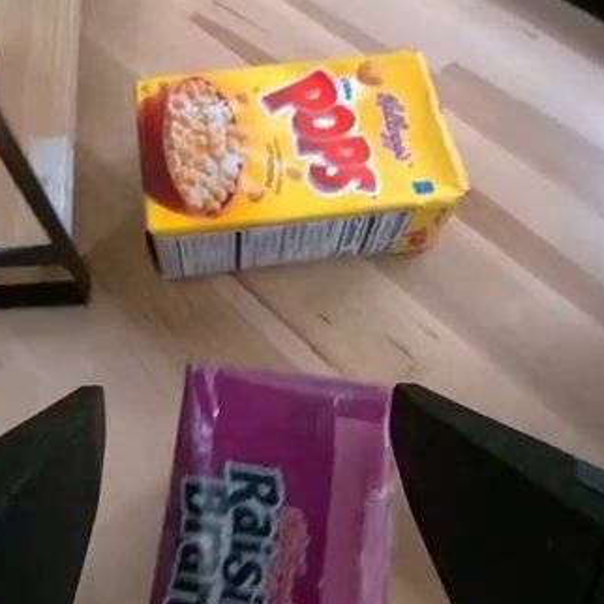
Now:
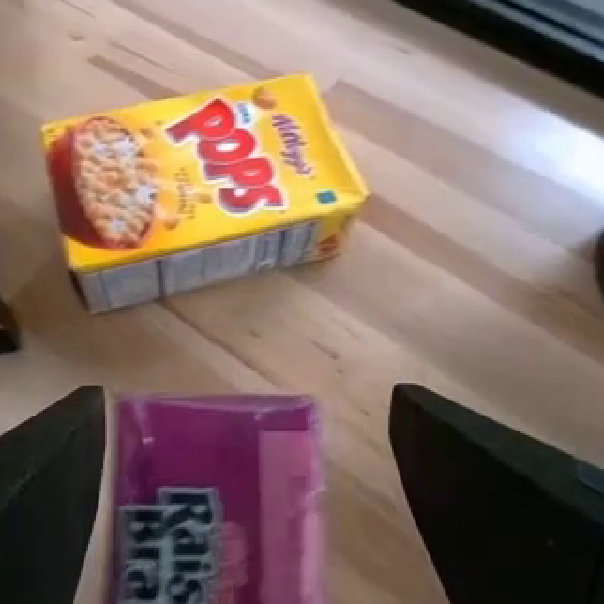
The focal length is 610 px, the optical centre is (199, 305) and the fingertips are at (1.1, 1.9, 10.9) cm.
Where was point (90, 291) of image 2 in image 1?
[165, 255]
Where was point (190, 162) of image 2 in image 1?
[283, 134]
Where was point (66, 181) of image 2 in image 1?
[155, 140]
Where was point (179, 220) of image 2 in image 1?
[264, 193]
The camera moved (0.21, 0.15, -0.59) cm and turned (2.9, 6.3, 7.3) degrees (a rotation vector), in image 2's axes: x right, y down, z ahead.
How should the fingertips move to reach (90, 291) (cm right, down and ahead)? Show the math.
In image 1: (165, 255)
Lens distortion: small
Without the rotation = (165, 255) rotated by (-2.9, -6.3, -7.3) degrees = (93, 295)
Parallax in y = 295 − 291 = 4 px, too small to triangulate
Depth ≈ 24.1 cm
Right of the camera = (x − centre x) × depth ÷ focal length = (90 − 199) × 24.1 ÷ 610 = -4.3 cm
Down from the camera = (y − centre y) × depth ÷ focal length = (291 − 305) × 24.1 ÷ 610 = -0.6 cm
From the fingertips = (right, down, depth) − fingertips = (-4.3, -0.6, 24.1) − (1.1, 1.9, 10.9) = (-5.4, -2.5, 13.2) cm
Between the fingers? no
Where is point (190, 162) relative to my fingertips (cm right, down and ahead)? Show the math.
In image 1: (283, 134)
Lens distortion: small
Without the rotation = (283, 134) rotated by (-2.9, -6.3, -7.3) degrees = (195, 163)
Parallax in x = 195 − 190 = 5 px, too small to triangulate
Depth ≈ 24.7 cm
Right of the camera = (x − centre x) × depth ÷ focal length = (190 − 199) × 24.7 ÷ 610 = -0.4 cm
Down from the camera = (y − centre y) × depth ÷ focal length = (162 − 305) × 24.7 ÷ 610 = -5.8 cm
From the fingertips = (right, down, depth) − fingertips = (-0.4, -5.8, 24.7) − (1.1, 1.9, 10.9) = (-1.5, -7.7, 13.8) cm
Between the fingers? no
